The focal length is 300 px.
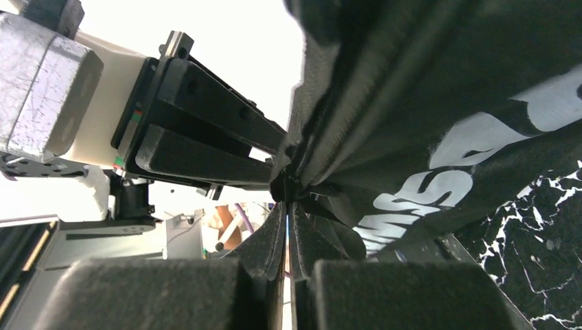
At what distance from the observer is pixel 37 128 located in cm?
10.2

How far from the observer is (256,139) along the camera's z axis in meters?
0.172

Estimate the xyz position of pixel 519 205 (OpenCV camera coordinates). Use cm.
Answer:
(17.8, 2.9, 22.9)

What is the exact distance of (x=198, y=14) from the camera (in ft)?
1.954

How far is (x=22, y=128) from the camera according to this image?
10.0 cm

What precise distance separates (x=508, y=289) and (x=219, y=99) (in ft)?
0.896

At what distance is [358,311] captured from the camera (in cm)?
3.0

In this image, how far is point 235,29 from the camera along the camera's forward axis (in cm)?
62.7

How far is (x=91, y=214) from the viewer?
398 mm

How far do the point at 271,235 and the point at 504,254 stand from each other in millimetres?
242

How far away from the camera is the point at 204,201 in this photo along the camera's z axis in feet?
1.504

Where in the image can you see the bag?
[447,103]

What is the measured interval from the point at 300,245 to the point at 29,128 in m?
0.100

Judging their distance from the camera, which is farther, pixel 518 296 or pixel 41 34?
pixel 518 296

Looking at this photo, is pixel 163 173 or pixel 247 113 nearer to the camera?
pixel 163 173

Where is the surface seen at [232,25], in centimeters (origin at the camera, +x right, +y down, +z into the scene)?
(-12.4, -29.9, 61.9)

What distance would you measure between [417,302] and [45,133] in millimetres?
127

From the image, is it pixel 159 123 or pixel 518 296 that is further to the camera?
pixel 518 296
